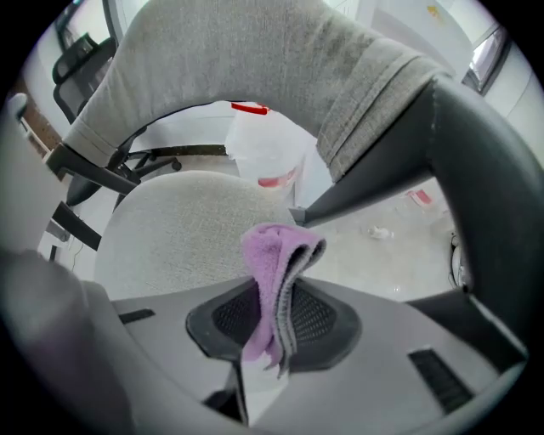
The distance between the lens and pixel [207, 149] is 81 cm.
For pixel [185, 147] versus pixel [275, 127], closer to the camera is pixel [275, 127].
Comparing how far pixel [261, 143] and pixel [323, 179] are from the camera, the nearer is pixel [261, 143].
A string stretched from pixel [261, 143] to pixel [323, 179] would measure 32 cm.
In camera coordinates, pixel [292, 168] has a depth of 48 cm.
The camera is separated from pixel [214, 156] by 86 cm.
